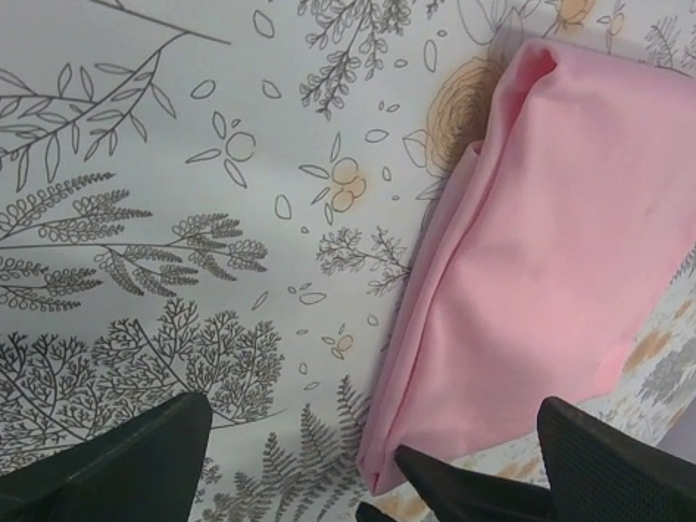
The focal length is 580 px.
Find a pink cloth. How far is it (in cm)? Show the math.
Pixel: (570, 216)
Edges: (383, 492), (665, 70)
Apparent size = √((665 − 383)² + (492 − 70)²) = 508 px
Physical size ≈ 21.8 cm
Depth = focal length × physical size / apparent size = 580 × 21.8 / 508 = 24.9 cm
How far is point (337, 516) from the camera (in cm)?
30.9
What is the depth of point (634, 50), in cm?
23.2
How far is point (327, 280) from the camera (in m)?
0.198
